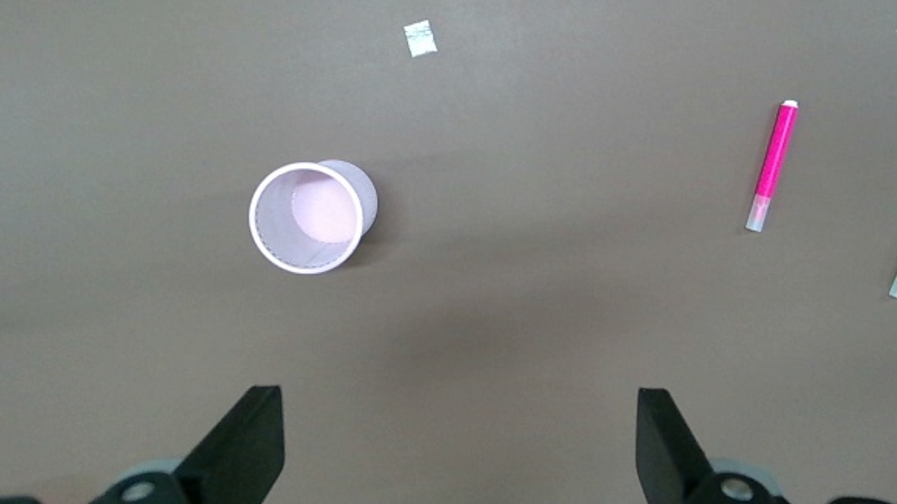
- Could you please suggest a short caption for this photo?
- Robot gripper above a cup and marker
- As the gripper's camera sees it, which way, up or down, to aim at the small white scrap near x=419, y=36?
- up
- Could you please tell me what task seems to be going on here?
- Possibly picking up tabletop objects; nothing is held yet
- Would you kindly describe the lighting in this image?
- Soft and rather dim, with faint shadows
